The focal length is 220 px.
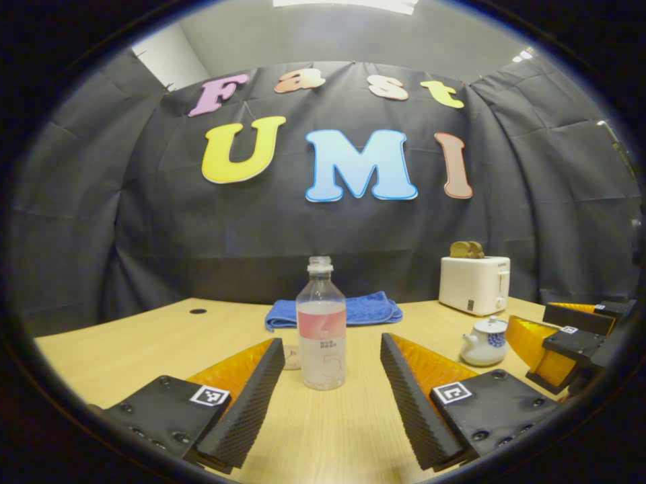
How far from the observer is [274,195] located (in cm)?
71.2

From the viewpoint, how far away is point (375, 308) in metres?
0.566

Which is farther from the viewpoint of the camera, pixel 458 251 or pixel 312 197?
pixel 312 197

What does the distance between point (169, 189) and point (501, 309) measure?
1286 millimetres

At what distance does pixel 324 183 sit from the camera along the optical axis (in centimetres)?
69.5

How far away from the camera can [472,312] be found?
44.5cm

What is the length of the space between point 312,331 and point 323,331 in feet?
0.043

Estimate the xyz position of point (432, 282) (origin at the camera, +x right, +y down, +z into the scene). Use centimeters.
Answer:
(38.1, 16.0, 66.9)

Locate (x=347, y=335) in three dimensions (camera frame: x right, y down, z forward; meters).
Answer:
(0.056, 0.245, 0.449)

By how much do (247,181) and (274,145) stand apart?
0.189m

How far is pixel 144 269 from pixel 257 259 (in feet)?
1.996

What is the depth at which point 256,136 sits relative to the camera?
2.420 feet

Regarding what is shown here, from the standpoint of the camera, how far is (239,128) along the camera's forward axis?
747 mm

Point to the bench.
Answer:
(117, 339)

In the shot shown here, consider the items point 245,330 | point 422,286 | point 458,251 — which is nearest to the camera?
point 245,330

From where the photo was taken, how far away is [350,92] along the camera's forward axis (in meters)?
0.732

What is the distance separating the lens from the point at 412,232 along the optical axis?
26.64 inches

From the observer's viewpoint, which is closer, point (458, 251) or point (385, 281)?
point (458, 251)
